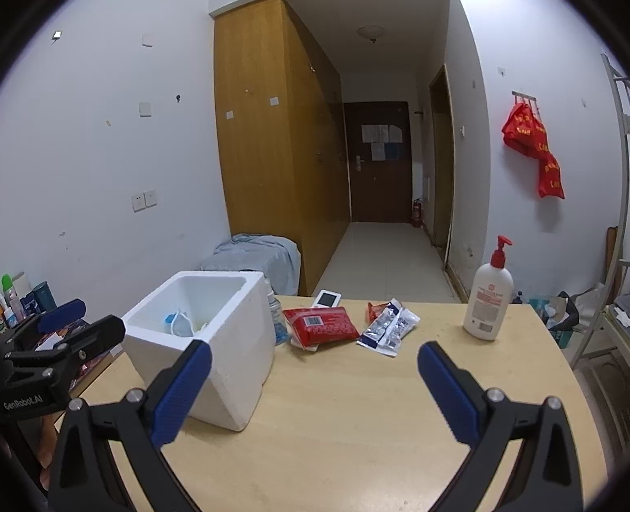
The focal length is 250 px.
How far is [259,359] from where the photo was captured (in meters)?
0.333

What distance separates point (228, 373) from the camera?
0.822 feet

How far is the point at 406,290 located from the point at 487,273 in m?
1.755

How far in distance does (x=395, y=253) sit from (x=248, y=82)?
232.4 centimetres

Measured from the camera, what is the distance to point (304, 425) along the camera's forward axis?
280 mm

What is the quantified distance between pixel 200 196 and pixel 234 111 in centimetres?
68.5

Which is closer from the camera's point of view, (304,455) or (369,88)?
(304,455)

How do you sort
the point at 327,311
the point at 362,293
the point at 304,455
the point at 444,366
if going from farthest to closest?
1. the point at 362,293
2. the point at 327,311
3. the point at 304,455
4. the point at 444,366

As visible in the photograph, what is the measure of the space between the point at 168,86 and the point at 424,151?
3.362 meters

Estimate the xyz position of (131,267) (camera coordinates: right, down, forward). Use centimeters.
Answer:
(-94.2, 4.3, 102.0)

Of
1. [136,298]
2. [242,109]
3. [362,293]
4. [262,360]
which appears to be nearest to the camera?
[262,360]

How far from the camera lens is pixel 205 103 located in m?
1.443

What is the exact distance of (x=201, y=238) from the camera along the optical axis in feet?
5.172

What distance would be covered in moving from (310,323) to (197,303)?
0.658 ft

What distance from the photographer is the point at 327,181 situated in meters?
2.561

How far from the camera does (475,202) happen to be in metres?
1.470

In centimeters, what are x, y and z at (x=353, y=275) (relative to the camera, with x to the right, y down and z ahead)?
(37.4, 18.7, 238.3)

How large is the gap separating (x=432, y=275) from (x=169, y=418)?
97.69 inches

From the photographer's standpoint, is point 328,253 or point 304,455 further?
point 328,253

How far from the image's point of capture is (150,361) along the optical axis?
0.241 metres

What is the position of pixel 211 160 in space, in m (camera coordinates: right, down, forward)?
(-0.750, -0.709, 1.616)

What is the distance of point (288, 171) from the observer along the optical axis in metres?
1.626

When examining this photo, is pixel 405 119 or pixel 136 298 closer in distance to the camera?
pixel 136 298
